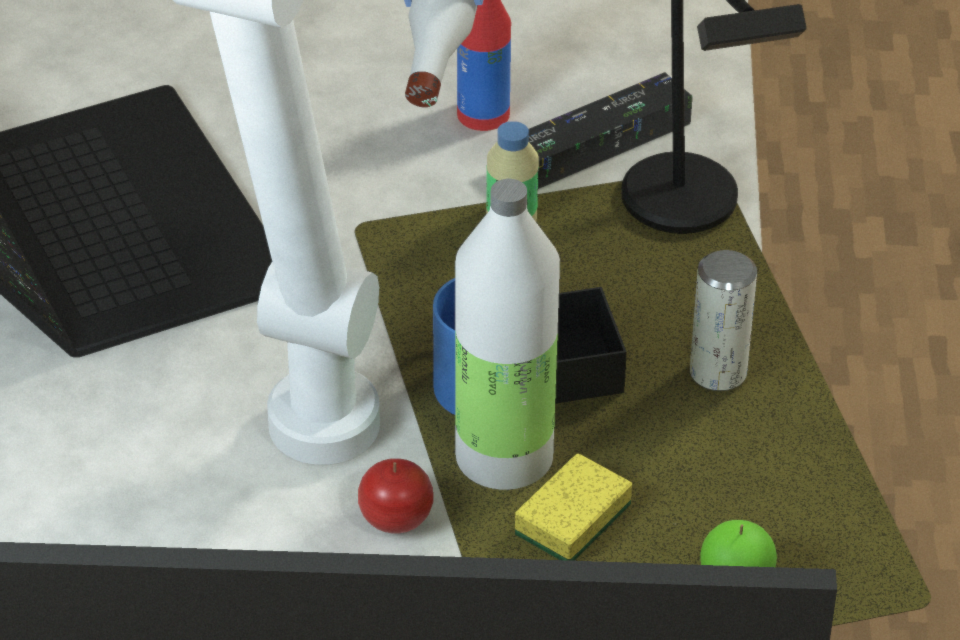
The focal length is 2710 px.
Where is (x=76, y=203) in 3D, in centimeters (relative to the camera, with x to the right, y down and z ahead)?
(-39.8, -11.5, 267.2)

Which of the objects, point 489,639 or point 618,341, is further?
point 618,341

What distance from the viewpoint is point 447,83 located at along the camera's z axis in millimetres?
2836

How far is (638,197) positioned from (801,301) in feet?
3.69

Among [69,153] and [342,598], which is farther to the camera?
[69,153]

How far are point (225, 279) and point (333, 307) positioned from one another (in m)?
0.30

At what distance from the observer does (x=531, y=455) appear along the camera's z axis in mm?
2387

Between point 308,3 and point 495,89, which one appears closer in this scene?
point 495,89

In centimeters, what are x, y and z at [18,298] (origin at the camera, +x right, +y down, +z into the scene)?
(-41.8, -1.9, 244.9)

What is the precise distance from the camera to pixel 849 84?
13.497 ft

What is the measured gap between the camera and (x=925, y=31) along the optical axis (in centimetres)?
421.3

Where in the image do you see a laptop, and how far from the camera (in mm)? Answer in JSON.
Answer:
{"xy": [123, 224], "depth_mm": 2649}

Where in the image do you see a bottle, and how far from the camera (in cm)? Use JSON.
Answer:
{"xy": [506, 344], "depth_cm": 228.6}

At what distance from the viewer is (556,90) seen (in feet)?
9.28

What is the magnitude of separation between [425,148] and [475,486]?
0.48 metres

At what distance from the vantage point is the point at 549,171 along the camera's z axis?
2704 millimetres

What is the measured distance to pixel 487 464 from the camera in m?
2.39

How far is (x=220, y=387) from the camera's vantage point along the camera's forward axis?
98.48 inches

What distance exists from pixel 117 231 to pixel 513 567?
798 mm
